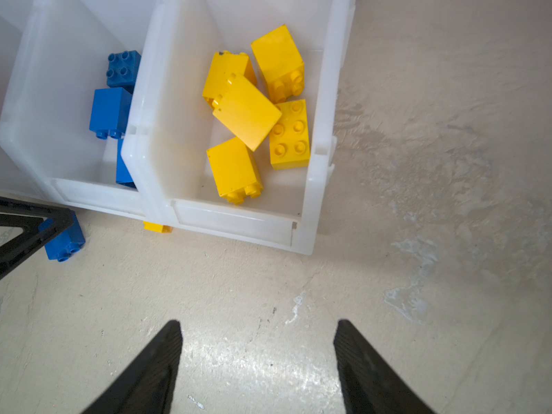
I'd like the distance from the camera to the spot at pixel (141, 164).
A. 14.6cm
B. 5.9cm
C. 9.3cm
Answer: A
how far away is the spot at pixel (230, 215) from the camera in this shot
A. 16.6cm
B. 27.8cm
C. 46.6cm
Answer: A
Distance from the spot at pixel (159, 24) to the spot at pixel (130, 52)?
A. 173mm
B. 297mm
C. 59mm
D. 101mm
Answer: D
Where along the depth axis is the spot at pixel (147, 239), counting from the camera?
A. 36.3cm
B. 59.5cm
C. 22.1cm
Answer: C
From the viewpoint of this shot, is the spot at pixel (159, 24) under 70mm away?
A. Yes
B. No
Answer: B
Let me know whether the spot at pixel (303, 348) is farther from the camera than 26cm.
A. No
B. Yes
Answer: A
